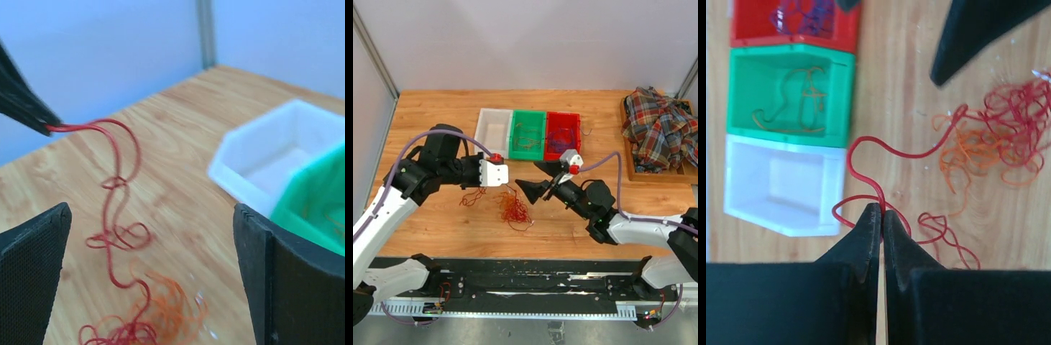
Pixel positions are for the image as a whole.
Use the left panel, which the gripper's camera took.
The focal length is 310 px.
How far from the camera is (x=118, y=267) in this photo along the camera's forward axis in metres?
0.39

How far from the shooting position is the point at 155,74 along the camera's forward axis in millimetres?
788

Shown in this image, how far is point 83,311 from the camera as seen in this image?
13.76 inches

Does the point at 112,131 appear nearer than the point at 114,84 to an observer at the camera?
Yes

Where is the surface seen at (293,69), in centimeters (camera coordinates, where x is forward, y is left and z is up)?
(67.1, -26.0, 22.2)

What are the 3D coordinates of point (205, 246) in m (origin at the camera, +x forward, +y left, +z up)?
(0.393, -0.041, -0.093)

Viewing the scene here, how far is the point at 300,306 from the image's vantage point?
0.254ft

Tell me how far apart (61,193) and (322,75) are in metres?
0.55

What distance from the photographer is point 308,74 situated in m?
0.65

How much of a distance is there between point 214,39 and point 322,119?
47.7 cm

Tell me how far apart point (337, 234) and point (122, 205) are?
294 millimetres

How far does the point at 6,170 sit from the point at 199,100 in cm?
43.5

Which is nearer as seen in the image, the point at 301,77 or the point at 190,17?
the point at 301,77

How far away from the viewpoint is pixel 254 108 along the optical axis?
0.64 metres

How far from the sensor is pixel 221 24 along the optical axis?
0.78m

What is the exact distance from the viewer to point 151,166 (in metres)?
0.54

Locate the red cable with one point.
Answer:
[114, 180]

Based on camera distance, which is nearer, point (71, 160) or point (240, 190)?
point (240, 190)
